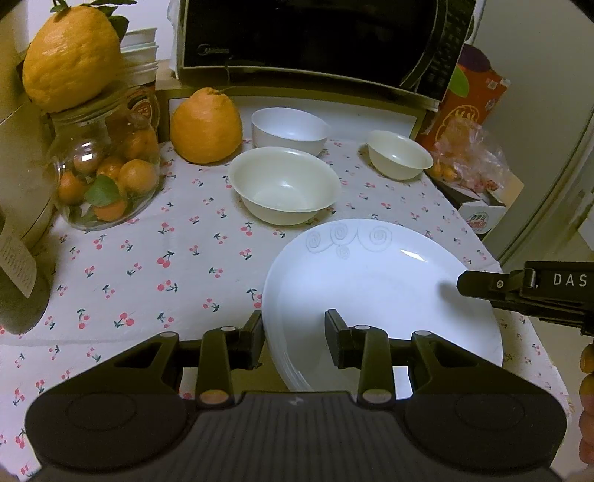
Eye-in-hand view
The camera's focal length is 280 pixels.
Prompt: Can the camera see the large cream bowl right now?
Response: Yes.

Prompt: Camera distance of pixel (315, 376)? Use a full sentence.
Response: The camera sees pixel (315, 376) at a depth of 13.8 centimetres.

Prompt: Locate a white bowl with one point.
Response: (289, 129)

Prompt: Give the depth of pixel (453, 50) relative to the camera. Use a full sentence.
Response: The distance from the camera to pixel (453, 50) comes out to 32.4 centimetres.

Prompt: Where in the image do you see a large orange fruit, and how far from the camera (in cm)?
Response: (206, 126), 28.5 centimetres

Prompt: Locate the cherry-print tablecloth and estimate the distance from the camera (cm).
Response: (148, 259), 22.1 centimetres

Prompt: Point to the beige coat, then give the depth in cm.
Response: The camera can't see the beige coat from here.

